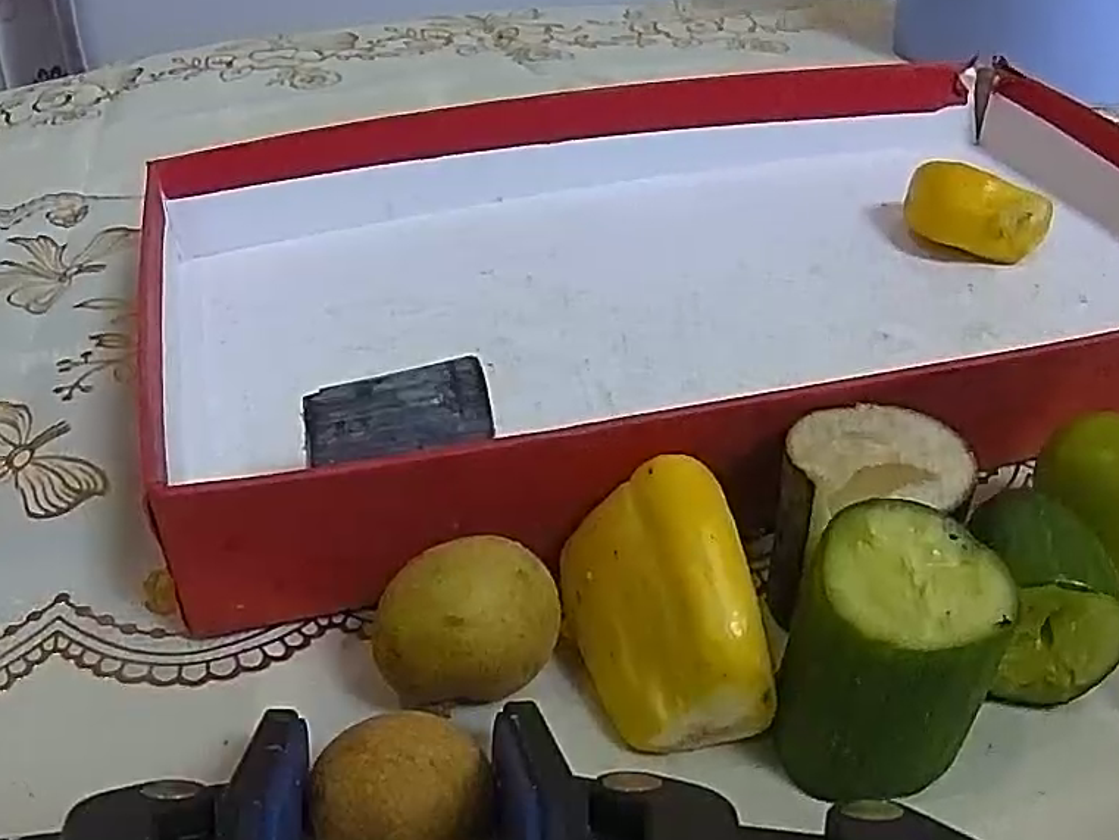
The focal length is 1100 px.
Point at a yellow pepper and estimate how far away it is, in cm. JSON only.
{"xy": [666, 627], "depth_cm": 16.3}
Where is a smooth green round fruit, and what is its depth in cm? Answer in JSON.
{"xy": [1115, 468], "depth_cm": 17.5}
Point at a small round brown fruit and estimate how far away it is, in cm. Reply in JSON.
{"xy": [405, 780], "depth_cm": 13.8}
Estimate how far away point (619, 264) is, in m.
0.310
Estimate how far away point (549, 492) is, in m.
0.188
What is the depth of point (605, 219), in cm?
33.6
